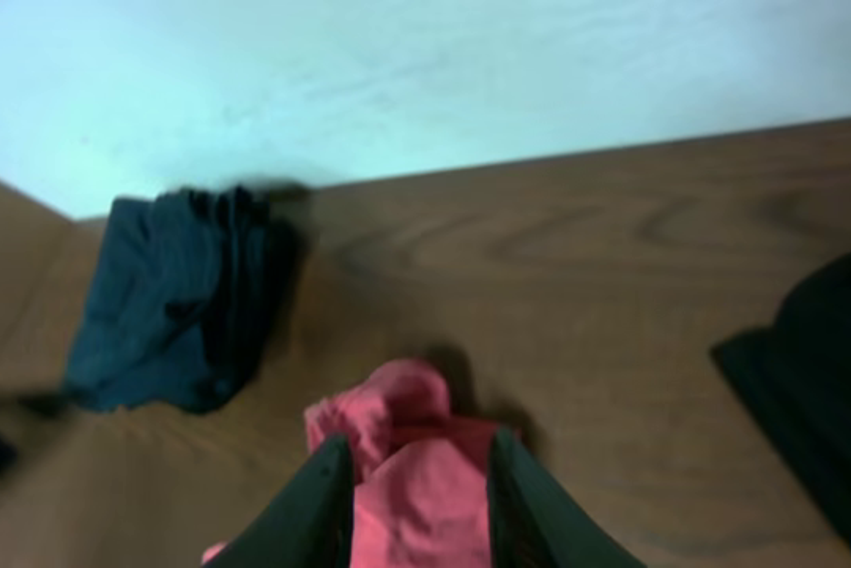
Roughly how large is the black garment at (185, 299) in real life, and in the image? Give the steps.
Actual size ≈ 23.2 cm
Opposite edges: (157, 400), (215, 195)
Size in the image = √((215 − 157)² + (400 − 195)²) = 213 px
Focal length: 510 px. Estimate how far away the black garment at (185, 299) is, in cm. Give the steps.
Depth = focal length × actual size / size in the image = 510 × 23.2 / 213 = 55.5 cm
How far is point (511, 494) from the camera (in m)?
0.07
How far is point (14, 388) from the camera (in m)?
0.84
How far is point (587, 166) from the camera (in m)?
0.50
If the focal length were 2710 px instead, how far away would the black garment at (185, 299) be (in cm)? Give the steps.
Depth = focal length × actual size / size in the image = 2710 × 23.2 / 213 = 295.2 cm
